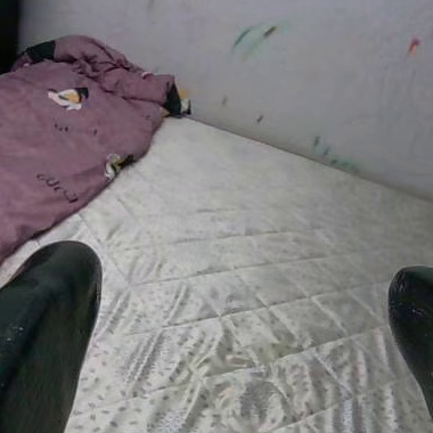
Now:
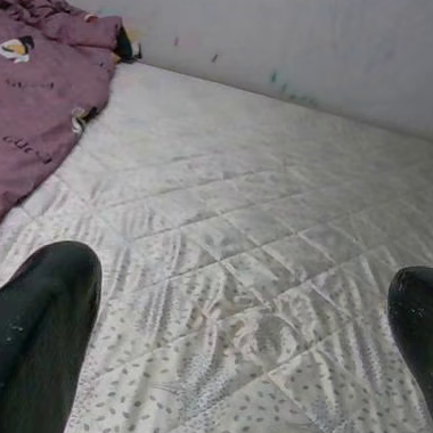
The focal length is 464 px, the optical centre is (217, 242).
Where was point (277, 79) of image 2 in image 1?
[320, 143]
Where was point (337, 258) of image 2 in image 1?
[350, 328]
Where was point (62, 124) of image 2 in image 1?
[95, 168]
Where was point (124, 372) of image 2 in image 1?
[92, 417]
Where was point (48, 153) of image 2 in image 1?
[75, 193]
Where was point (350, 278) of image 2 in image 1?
[359, 351]
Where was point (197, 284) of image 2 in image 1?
[191, 337]
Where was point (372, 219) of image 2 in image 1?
hidden
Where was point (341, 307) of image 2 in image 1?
[342, 381]
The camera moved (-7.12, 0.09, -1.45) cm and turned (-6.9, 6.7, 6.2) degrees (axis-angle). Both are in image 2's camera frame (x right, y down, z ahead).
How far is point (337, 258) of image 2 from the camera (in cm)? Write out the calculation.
Match in image 1: (350, 328)
Lens distortion: small
Corrected for the turn = (350, 328) rotated by (6.9, -6.7, -6.2) degrees = (297, 258)
Parallax in x = 297 - 337 = -40 px
Pixels from centre = 297 - 217 = 80 px
Depth = (focal length * move right - pixels from centre * move ahead) / parallax = (464 * (-7.12) - 80 * (-1.45)) / (-40) = (-3303.68 - (-116)) / (-40) = -3187.68 / (-40) = 79.7 cm
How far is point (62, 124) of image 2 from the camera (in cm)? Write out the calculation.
Match in image 1: (95, 168)
Lens distortion: small
Corrected for the turn = (95, 168) rotated by (6.9, -6.7, -6.2) degrees = (20, 123)
Parallax in x = 20 - 62 = -42 px
Pixels from centre = 20 - 217 = -197 px
Depth = (focal length * move right - pixels from centre * move ahead) / parallax = (464 * (-7.12) - (-197) * (-1.45)) / (-42) = (-3303.68 - 285.65) / (-42) = -3589.33 / (-42) = 85.5 cm
